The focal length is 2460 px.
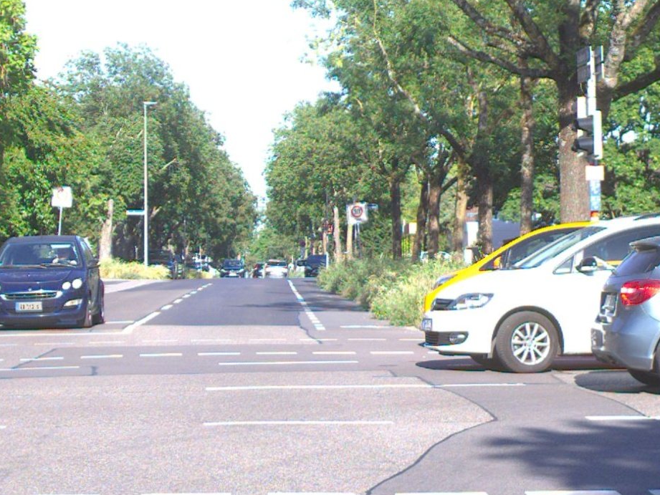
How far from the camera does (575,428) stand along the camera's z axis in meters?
18.1

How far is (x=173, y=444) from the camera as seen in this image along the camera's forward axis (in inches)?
660

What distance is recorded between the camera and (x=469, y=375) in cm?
2413

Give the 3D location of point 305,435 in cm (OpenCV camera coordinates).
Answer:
(-18, 133, 1754)

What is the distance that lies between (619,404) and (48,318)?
18.3 m

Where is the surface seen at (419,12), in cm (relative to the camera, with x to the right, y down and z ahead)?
(235, -612, 6434)

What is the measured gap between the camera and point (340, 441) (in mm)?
16784

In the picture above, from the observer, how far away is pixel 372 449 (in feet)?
52.8

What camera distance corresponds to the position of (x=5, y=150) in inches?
2270

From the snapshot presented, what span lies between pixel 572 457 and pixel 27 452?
11.9 feet

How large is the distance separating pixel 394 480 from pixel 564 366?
1015 cm

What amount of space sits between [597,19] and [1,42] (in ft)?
59.3

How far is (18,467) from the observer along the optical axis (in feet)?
50.1

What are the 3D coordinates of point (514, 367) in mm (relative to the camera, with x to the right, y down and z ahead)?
(1895, 1225, 25231)

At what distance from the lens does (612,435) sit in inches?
682

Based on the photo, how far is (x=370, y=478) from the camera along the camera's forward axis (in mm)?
14516
